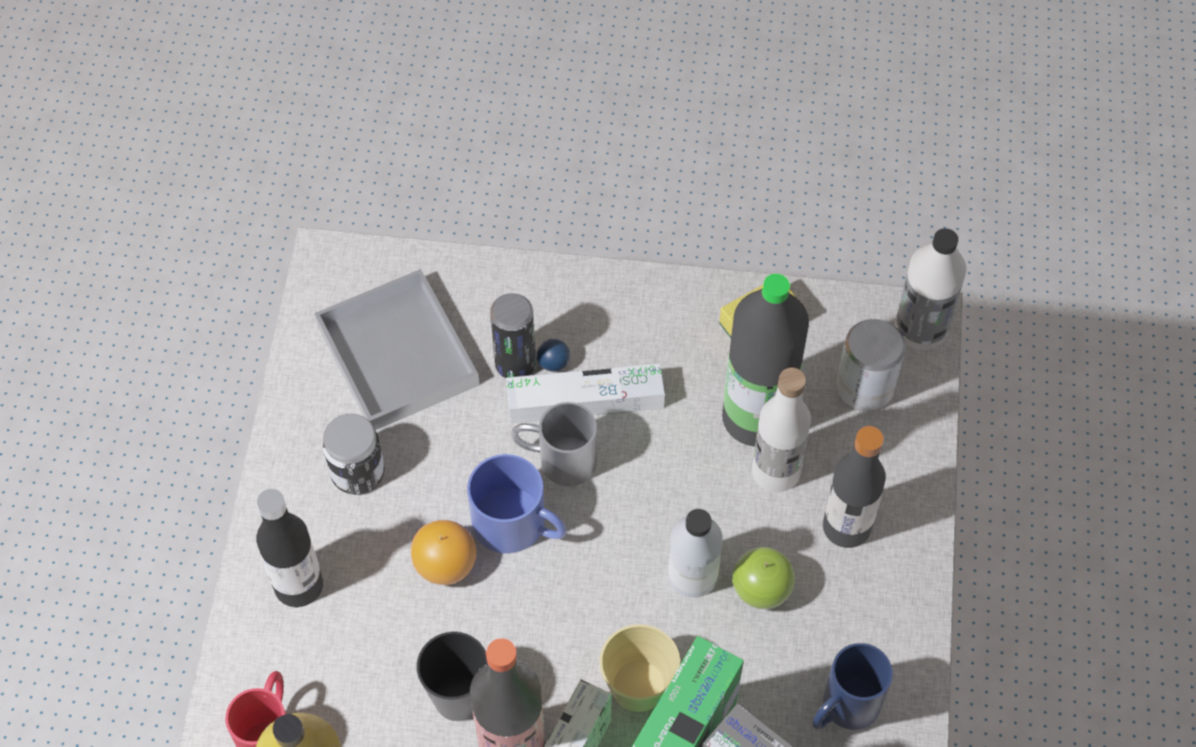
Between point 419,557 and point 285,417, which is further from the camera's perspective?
point 285,417

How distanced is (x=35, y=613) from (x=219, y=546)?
322mm

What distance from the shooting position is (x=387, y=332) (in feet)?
8.263

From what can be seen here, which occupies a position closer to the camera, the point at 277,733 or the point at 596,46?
the point at 277,733

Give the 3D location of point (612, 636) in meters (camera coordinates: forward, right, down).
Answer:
(2.235, 0.017, 0.300)

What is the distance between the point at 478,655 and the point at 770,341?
487 millimetres

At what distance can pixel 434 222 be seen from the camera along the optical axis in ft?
12.079

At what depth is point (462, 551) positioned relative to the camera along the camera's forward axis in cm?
230.2

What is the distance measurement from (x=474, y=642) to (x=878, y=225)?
171.8cm

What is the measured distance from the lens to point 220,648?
230.9 cm

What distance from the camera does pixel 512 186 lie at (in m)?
3.723

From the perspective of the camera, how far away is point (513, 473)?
7.785 feet

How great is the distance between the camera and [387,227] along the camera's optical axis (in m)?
3.677

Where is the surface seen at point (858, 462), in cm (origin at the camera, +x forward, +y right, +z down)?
(221.3, 29.4, 10.1)

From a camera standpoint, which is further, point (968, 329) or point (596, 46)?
point (596, 46)

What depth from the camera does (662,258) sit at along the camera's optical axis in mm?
3643

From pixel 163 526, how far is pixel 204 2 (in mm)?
1162
